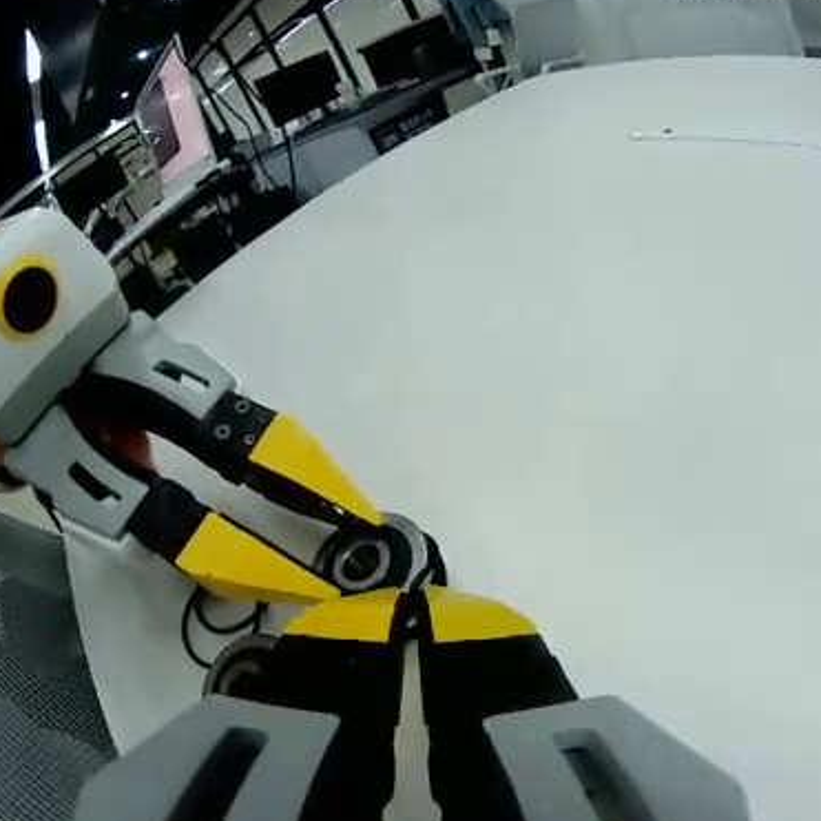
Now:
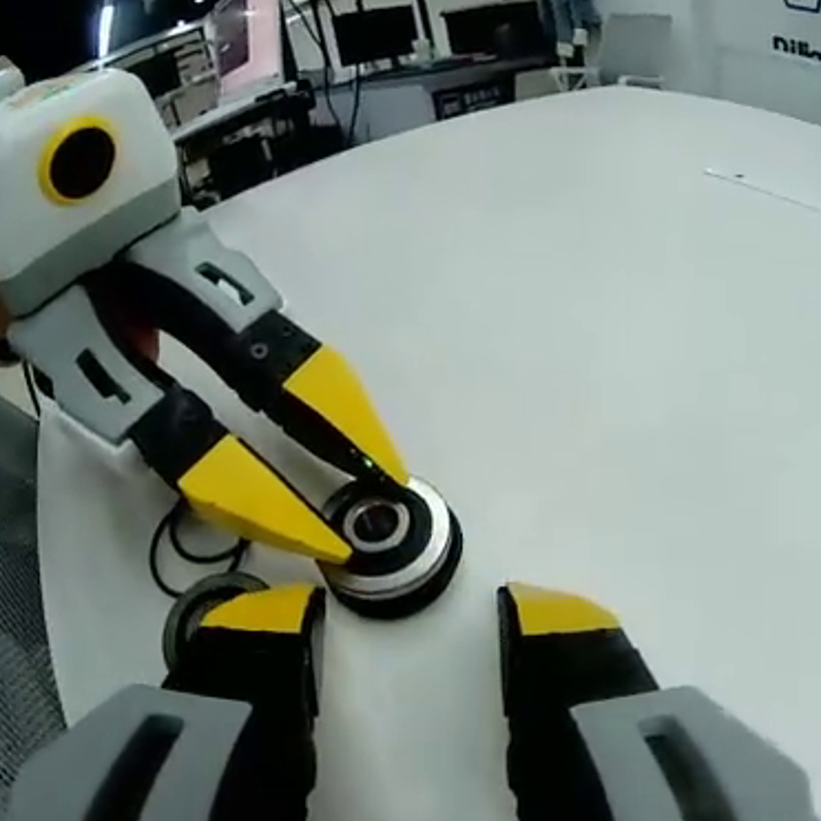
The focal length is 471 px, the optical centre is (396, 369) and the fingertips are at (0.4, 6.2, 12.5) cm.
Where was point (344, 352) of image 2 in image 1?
[296, 416]
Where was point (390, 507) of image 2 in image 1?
[372, 546]
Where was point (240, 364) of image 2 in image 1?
[209, 447]
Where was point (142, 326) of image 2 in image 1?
[123, 430]
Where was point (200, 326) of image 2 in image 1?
[169, 419]
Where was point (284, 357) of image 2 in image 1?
[245, 432]
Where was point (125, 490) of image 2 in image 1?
[150, 583]
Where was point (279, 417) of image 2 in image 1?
[258, 486]
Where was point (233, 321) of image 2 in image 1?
[195, 410]
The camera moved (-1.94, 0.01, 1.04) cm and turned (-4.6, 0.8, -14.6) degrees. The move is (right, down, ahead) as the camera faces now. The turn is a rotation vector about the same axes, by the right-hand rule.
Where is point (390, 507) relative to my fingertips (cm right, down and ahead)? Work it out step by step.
Same point in image 1: (372, 546)
Lens distortion: small
Without the rotation = (372, 546) rotated by (4.6, -0.8, 14.6) degrees = (328, 492)
Parallax in x = 328 - 390 = -62 px
Pixels from centre = 328 - 396 = -68 px
Depth = (focal length * move right - pixels from centre * move ahead) / parallax = (471 * (-1.94) - (-68) * 1.04) / (-62) = (-913.74 - (-70.72)) / (-62) = -843.02 / (-62) = 13.6 cm
Right of the camera = (x - centre x) * depth / focal length = (390 - 396) * 13.6 / 471 = -0.2 cm
Down from the camera = (y - centre y) * depth / focal length = (507 - 369) * 13.6 / 471 = 4.0 cm
Offset = (right, down, depth) - fingertips = (-0.2, 4.0, 13.6) - (0.4, 6.2, 12.5) = (-0.6, -2.2, 1.1) cm
Would closing now pinch that exact spot? no
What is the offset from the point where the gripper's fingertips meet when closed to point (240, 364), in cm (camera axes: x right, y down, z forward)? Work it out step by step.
Same point in image 1: (209, 447)
Lens distortion: too large to triangulate
Depth ≈ 14.0 cm
Right of the camera ≈ -4.9 cm
Down from the camera ≈ -0.2 cm
Offset = (right, down, depth) - fingertips = (-4.9, -0.2, 14.0) - (0.4, 6.2, 12.5) = (-5.3, -6.4, 1.5) cm
Would closing now pinch that exact spot? no
